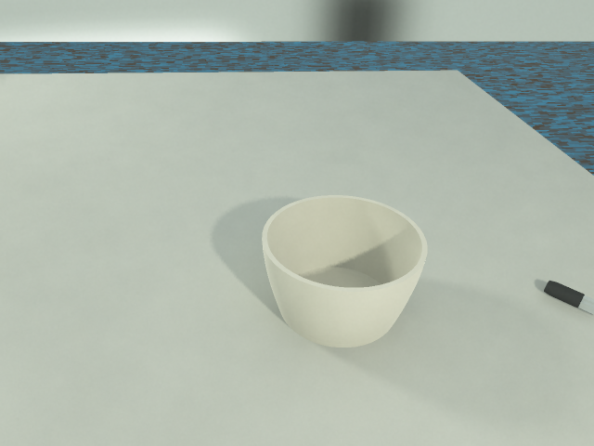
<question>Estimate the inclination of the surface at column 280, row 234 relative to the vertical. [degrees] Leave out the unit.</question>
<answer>9</answer>
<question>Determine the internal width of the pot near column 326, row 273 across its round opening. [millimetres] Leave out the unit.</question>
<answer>121</answer>
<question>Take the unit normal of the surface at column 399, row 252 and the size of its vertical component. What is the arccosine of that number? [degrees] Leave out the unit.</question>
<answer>79</answer>
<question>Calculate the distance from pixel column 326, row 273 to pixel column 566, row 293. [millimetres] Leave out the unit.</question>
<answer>211</answer>
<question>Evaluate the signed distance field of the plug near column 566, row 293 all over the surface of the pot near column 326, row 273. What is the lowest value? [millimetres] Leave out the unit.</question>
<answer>131</answer>
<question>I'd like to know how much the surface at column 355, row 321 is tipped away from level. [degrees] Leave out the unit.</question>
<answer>78</answer>
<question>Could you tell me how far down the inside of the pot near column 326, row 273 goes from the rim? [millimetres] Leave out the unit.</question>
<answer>68</answer>
